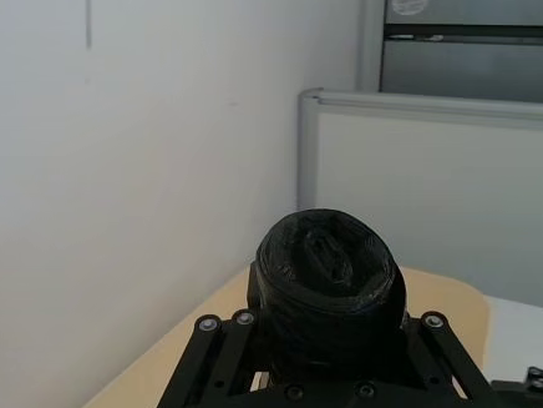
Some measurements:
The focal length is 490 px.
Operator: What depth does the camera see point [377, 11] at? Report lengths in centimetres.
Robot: 118.4 centimetres
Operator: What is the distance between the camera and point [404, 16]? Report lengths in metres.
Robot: 1.174 metres
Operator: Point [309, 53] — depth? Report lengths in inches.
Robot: 34.9 inches
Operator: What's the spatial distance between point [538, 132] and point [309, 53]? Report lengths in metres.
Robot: 0.406 metres
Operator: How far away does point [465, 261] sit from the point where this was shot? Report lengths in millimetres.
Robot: 798 millimetres
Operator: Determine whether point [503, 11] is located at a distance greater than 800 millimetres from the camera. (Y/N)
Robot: Y
